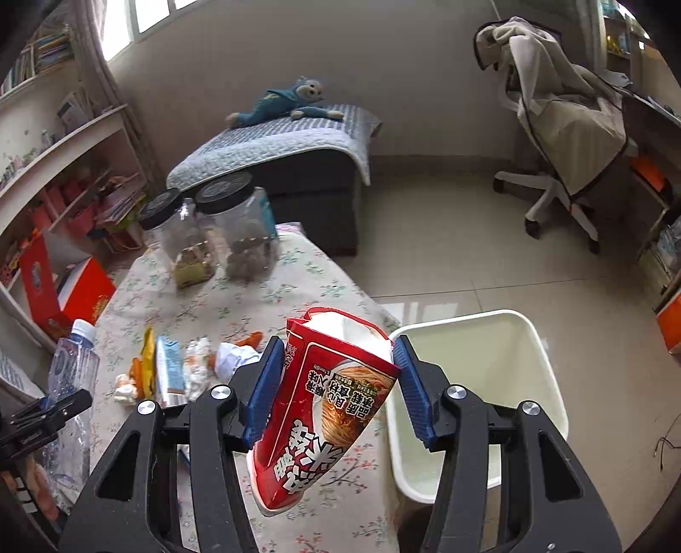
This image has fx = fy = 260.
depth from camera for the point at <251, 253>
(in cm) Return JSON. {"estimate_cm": 39.6}
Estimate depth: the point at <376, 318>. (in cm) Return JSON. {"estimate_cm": 36.4}
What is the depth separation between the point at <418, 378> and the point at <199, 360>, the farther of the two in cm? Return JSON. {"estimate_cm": 21.8}
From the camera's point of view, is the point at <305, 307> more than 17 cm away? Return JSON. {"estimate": true}
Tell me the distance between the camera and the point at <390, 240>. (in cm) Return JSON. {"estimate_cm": 84.3}
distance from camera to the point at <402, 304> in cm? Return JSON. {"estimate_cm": 67.3}
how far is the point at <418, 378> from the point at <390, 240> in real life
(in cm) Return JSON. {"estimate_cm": 78.6}
